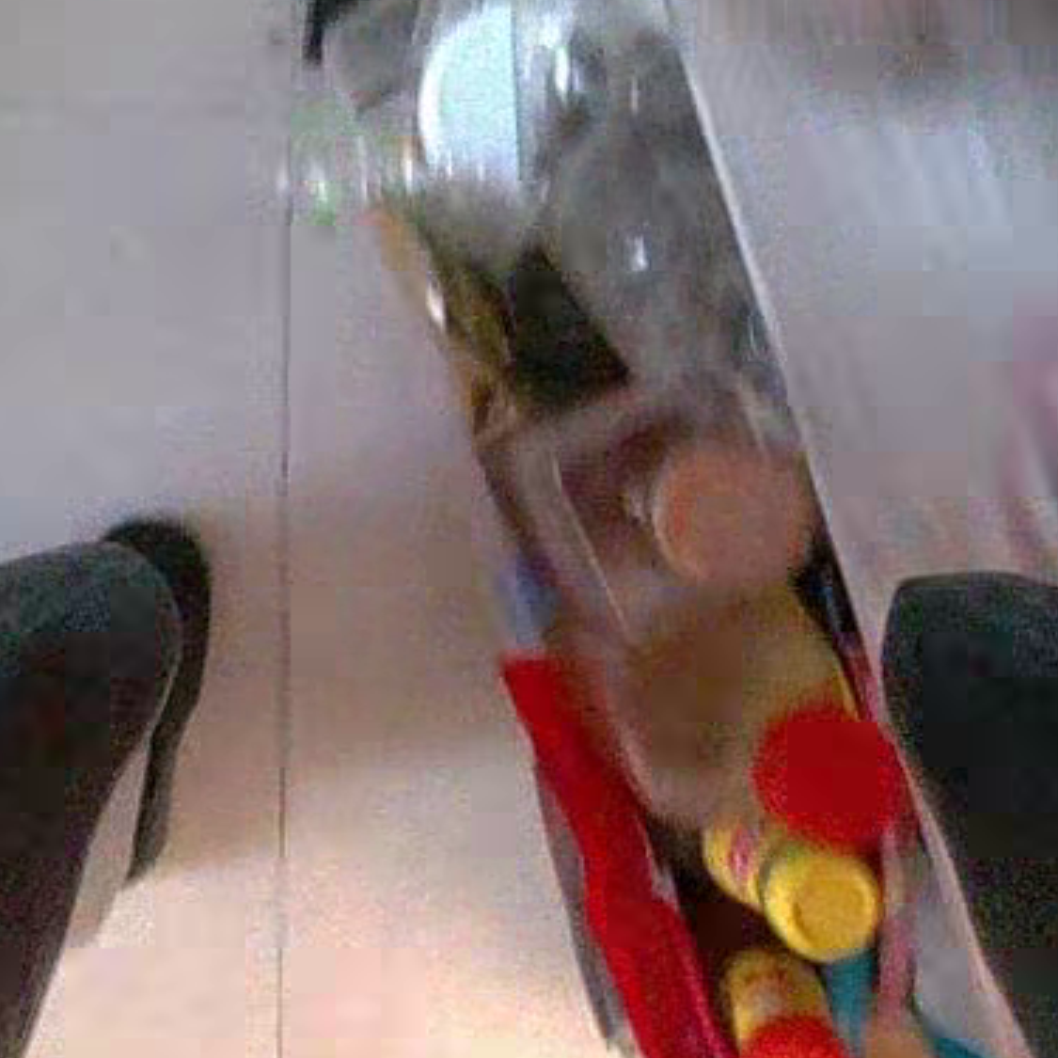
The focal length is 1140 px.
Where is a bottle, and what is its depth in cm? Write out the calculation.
Pixel: (816, 895)
Edges: (770, 926), (809, 841)
Size in pixels = √((809 - 770)² + (926 - 841)²) = 94 px
True size ≈ 2.4 cm
Depth = focal length × true size / size in pixels = 1140 × 2.4 / 94 = 29.1 cm
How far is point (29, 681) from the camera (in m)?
0.074
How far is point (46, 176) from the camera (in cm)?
60.1
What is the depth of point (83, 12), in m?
0.595
